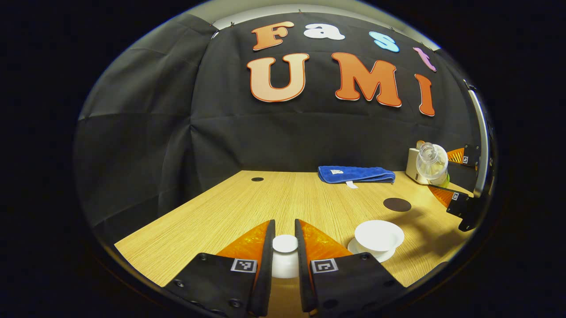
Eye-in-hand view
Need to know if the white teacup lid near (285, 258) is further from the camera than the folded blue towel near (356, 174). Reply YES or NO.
NO
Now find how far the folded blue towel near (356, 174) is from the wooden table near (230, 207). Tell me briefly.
My estimate is 21.1 in.
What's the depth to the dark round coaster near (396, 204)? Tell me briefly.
That's 12.7 in.
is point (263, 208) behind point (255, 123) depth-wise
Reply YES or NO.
NO
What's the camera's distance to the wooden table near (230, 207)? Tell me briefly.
The wooden table near (230, 207) sits about 14.4 in away.
